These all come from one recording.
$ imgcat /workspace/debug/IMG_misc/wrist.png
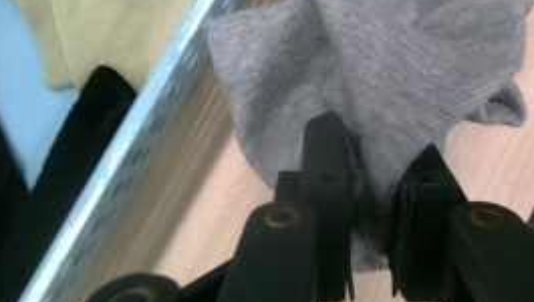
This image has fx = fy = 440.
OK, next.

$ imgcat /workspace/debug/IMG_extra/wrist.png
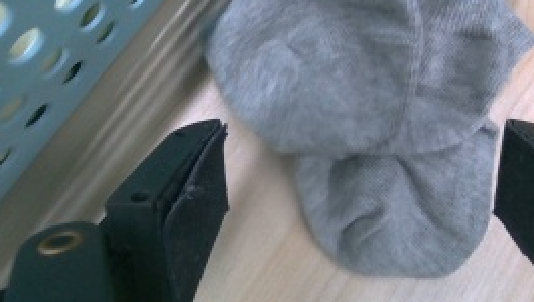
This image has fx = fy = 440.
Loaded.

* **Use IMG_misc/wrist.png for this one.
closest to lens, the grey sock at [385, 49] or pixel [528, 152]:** the grey sock at [385, 49]
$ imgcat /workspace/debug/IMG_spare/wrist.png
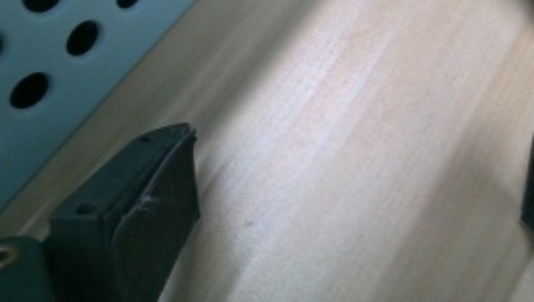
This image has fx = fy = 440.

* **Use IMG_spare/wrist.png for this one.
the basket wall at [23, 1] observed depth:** 83 mm
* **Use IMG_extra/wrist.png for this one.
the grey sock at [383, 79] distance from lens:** 133 mm
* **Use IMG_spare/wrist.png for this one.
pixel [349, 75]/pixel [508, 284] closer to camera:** pixel [508, 284]
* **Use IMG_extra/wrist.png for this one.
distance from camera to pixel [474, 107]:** 139 mm
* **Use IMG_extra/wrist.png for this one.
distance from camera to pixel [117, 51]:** 149 mm
